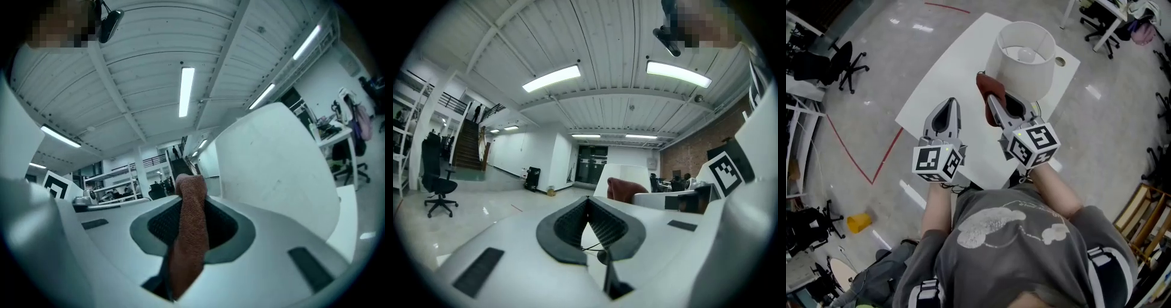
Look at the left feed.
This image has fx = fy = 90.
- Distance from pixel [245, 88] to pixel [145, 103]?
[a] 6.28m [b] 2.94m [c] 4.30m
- b
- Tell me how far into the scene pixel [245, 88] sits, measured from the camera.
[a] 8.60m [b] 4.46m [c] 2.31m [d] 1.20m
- c
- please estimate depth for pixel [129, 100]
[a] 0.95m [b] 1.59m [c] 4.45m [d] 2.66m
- b
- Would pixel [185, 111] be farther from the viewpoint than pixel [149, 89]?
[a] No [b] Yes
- b
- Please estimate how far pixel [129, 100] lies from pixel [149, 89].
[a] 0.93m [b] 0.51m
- b
